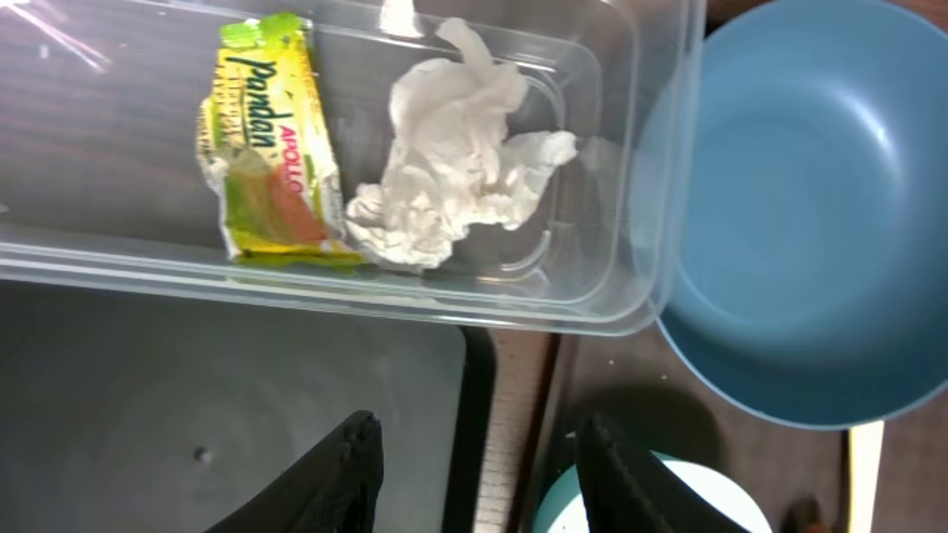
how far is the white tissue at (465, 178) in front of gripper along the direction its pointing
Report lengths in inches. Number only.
5.1
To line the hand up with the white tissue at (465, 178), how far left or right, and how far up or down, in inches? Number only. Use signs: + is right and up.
[-0.2, +0.6]
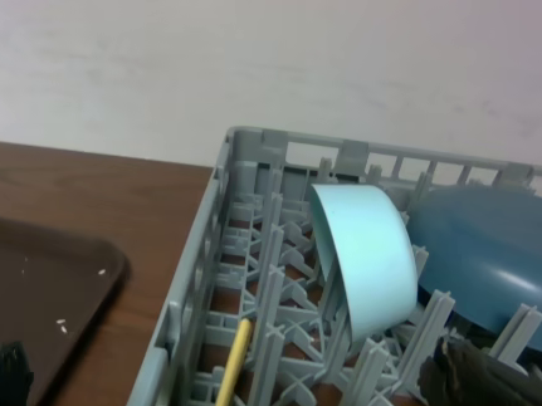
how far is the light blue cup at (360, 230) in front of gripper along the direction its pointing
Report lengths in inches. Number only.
6.1
